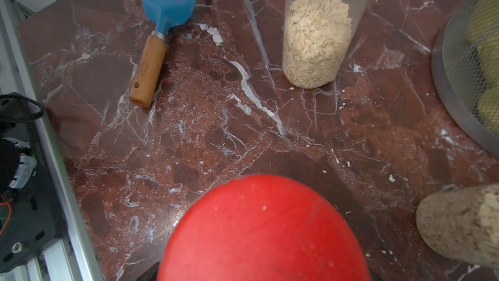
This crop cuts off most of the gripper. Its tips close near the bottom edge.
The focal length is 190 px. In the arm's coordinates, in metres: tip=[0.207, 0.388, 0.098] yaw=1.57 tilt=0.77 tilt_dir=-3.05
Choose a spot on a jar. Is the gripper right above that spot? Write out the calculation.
Jar: at (471, 222)
Spot straight below the gripper: (258, 270)
Gap right in the image ≈ 0.140 m
Gap up in the image ≈ 0.024 m
Image right, in the arm's axes = (cos(yaw), sin(yaw)) = (cos(1.57), sin(1.57)) = (0.001, 1.000)
Image up, in the arm's axes = (-sin(yaw), cos(yaw)) = (-1.000, 0.001)
Move = gap right × image right + gap up × image up = 0.140 × (0.001, 1.000) + 0.024 × (-1.000, 0.001) = (-0.024, 0.140) m
Goal = tip + move = (0.207, 0.388) + (-0.024, 0.140) = (0.183, 0.528) m
Length of the move = √((-0.024)² + 0.140²) = 0.142 m
Lined up (within 0.02 m)? 0.142 ≥ 0.02, so no
